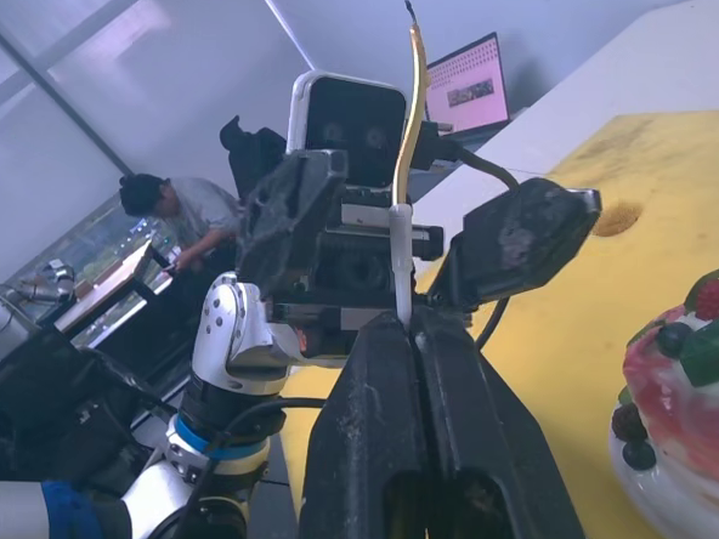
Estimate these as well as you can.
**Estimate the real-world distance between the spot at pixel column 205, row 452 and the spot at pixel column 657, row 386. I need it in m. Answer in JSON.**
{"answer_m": 0.254}

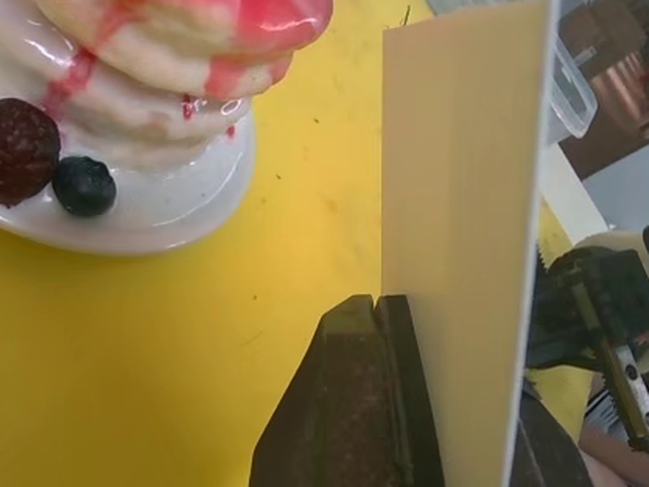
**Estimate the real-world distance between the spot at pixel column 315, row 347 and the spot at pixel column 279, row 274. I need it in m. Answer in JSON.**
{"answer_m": 0.124}

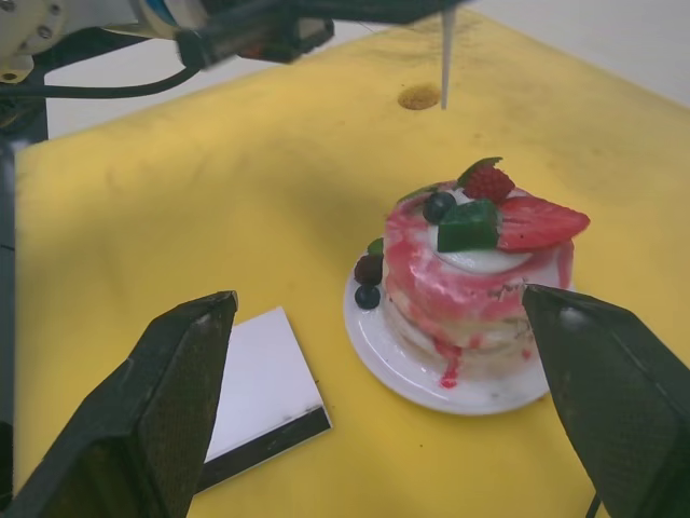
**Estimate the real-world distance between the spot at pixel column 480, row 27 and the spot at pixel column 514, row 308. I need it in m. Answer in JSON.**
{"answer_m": 0.412}

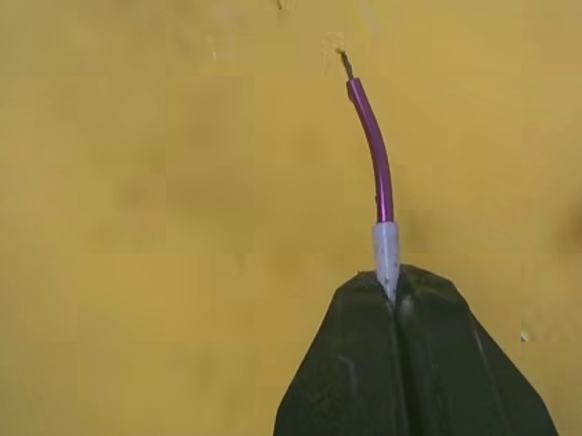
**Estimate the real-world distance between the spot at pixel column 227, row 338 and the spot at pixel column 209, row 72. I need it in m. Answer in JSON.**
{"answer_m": 0.076}

